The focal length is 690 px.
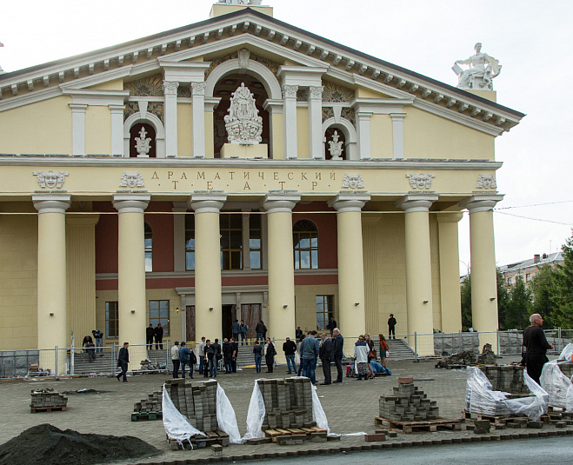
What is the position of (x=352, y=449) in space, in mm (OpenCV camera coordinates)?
(1057, 3480, 10974)

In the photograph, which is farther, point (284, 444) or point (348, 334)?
point (348, 334)

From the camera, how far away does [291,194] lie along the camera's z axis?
3227 cm

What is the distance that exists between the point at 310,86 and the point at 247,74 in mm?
3300

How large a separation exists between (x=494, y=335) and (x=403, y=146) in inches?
397

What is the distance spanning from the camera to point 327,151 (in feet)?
117

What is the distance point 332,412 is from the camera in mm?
15517

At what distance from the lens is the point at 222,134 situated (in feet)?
119

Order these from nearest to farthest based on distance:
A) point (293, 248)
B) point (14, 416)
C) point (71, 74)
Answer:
point (14, 416) < point (71, 74) < point (293, 248)

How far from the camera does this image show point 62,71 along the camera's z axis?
29804 millimetres

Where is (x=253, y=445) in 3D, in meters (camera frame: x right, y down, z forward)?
(-0.55, 3.57, 11.37)

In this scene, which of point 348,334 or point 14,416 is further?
point 348,334

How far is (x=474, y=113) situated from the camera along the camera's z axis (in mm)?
35126

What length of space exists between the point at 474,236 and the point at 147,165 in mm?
16417

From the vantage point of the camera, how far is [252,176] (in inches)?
1261

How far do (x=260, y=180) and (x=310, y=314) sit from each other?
30.4ft

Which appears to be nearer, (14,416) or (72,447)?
(72,447)

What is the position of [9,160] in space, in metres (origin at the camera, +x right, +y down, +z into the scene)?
(-11.98, -3.14, 29.24)

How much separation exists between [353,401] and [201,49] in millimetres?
19963

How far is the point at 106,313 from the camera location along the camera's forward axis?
3518 cm

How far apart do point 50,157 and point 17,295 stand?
770cm

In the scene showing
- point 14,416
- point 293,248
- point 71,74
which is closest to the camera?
point 14,416

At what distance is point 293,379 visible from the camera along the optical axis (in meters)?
12.4
